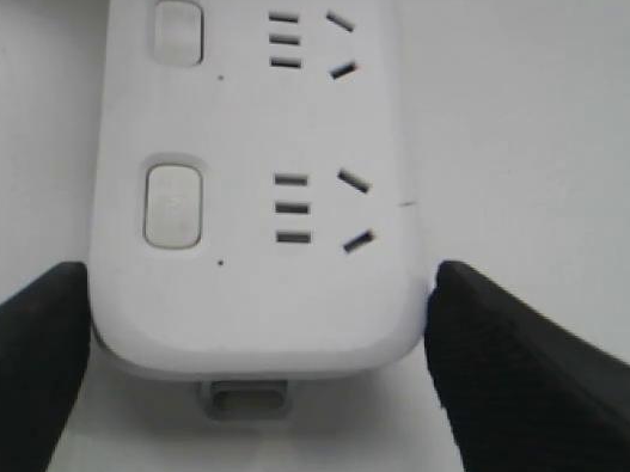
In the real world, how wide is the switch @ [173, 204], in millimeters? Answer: 10mm
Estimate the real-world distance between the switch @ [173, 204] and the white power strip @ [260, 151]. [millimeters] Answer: 20mm
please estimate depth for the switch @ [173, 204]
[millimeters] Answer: 108mm
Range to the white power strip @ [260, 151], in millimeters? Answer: 114mm
